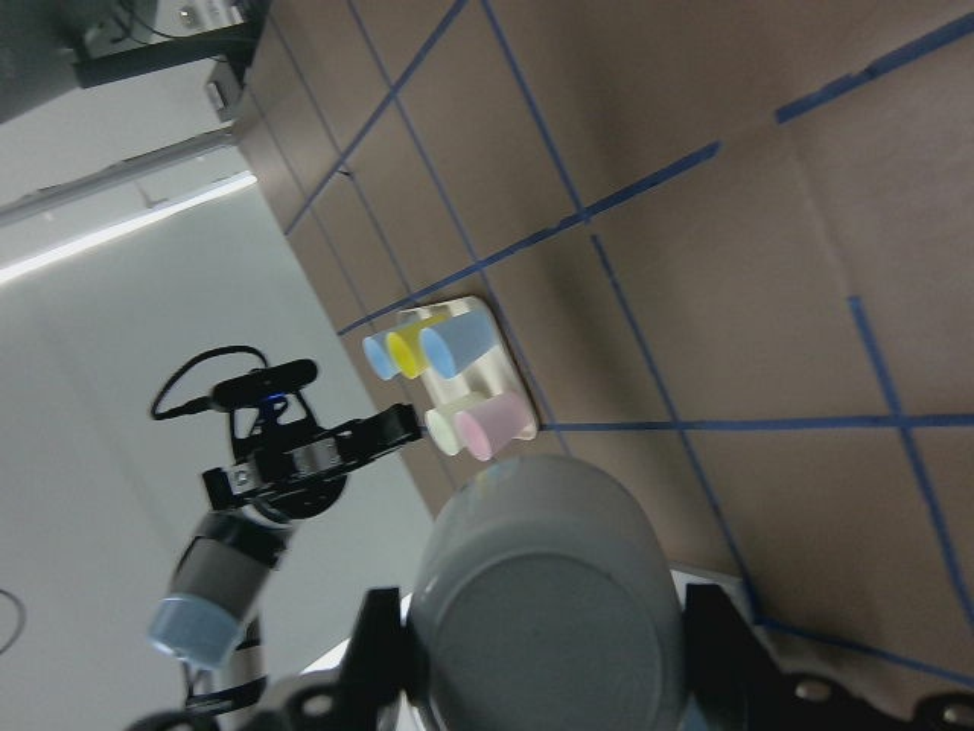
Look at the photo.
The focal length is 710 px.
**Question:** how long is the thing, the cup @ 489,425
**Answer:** Based on the photo, the length of the cup @ 489,425 is estimated at 10.8 centimeters.

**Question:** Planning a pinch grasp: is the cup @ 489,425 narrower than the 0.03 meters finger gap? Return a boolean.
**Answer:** False

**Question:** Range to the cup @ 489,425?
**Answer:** The distance between the lens and the cup @ 489,425 is 94.6 centimeters.

